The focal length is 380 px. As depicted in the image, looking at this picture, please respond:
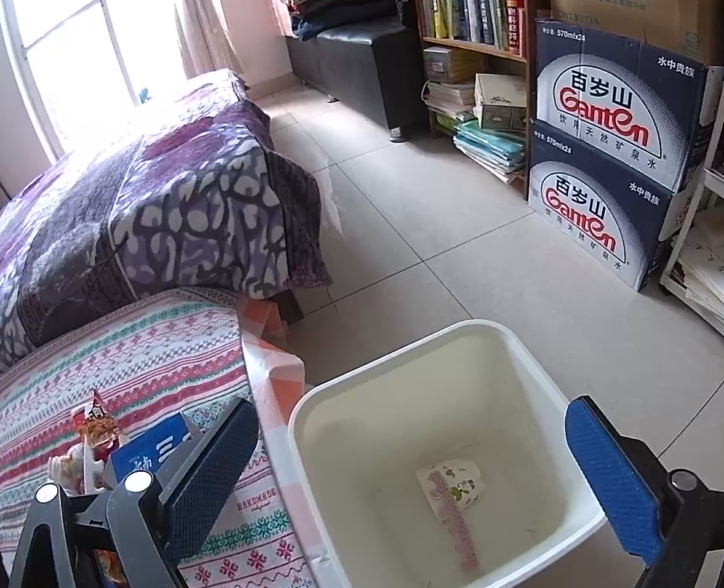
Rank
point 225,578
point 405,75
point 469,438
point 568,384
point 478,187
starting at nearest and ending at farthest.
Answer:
point 225,578 → point 469,438 → point 568,384 → point 478,187 → point 405,75

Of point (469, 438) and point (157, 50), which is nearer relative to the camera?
point (469, 438)

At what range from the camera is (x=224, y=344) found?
1.334 feet

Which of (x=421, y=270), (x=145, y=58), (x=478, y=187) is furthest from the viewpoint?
(x=145, y=58)

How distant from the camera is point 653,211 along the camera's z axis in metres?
0.495

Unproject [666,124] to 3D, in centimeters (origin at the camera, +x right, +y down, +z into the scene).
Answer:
(45.9, -27.1, 40.2)

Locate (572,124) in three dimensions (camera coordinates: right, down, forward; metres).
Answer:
(0.397, -0.334, 0.599)

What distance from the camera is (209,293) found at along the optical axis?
546 mm

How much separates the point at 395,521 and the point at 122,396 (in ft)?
1.230

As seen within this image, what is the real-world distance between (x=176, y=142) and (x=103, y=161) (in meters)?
0.369

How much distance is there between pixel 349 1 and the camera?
133.4 cm

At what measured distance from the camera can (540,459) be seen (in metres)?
0.340

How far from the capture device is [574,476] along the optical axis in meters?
0.275

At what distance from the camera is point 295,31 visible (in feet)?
4.774

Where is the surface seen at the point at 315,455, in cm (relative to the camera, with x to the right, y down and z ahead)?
(-4.6, 14.7, 32.6)

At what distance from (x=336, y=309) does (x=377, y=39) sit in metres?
0.804

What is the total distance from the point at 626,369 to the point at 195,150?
2.766 feet

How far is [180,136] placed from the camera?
0.697m

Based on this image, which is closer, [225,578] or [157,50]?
[225,578]

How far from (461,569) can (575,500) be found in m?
0.198

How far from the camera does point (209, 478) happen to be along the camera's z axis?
8.4cm

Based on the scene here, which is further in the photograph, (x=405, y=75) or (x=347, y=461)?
(x=405, y=75)

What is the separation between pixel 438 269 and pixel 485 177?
1.248ft
